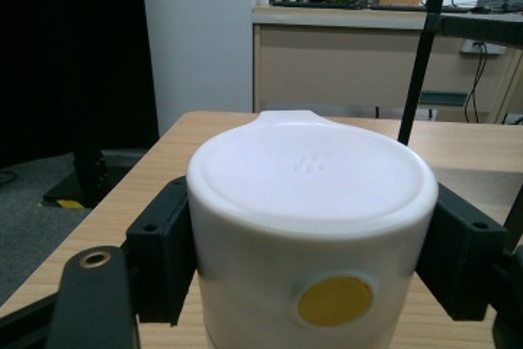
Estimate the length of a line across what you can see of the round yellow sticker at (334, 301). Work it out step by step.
Actual span: about 1.6 cm
Edge pixels: (299, 301), (371, 301)
Apparent span = 371 - 299 = 72 px
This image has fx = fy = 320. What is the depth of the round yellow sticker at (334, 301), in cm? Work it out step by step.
Distance from the camera = focal length * actual span / apparent span = 320 * 1.6 / 72 = 7.1 cm
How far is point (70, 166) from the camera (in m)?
1.822
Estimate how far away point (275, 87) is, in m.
1.513
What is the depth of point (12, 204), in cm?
148.6
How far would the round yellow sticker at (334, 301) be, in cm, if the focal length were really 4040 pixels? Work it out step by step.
Distance from the camera = focal length * actual span / apparent span = 4040 * 1.6 / 72 = 89.8 cm
